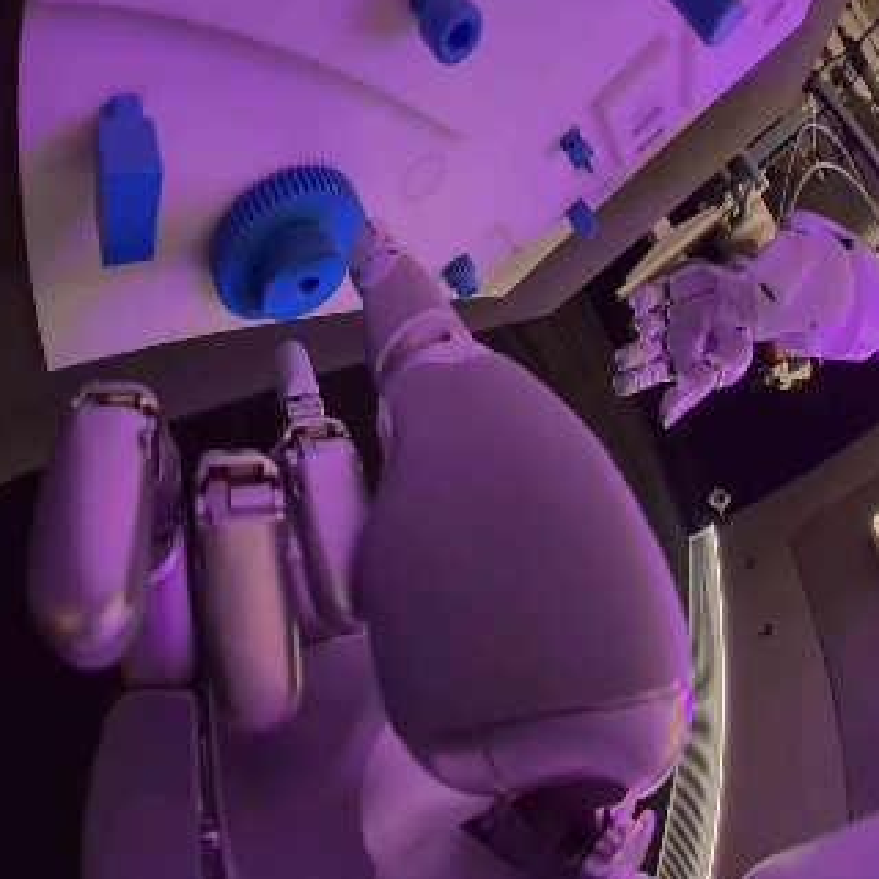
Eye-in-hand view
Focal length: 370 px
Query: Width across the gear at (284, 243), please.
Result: roughly 2.2in
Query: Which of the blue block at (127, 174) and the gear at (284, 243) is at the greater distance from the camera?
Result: the gear
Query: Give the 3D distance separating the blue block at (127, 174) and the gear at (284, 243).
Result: roughly 2.5in
